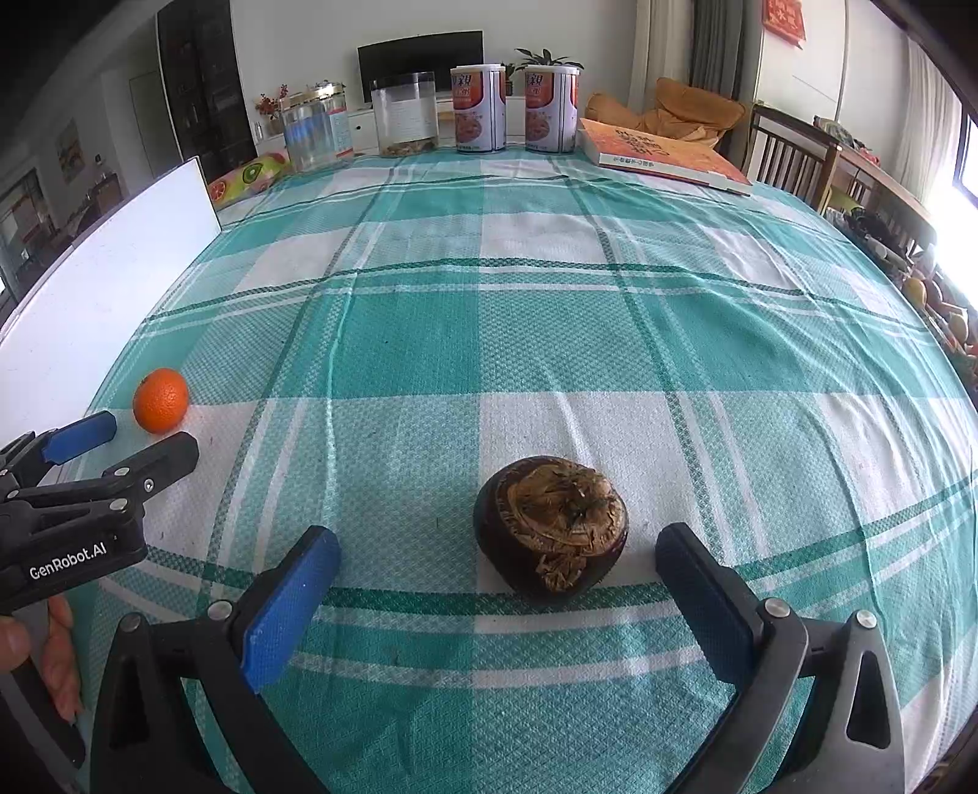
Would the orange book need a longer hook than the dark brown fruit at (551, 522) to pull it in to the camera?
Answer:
yes
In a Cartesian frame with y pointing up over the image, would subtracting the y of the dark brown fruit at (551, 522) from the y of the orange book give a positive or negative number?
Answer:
positive
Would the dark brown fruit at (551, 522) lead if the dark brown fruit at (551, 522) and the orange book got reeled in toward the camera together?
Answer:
yes
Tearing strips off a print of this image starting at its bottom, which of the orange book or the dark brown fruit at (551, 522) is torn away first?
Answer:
the dark brown fruit
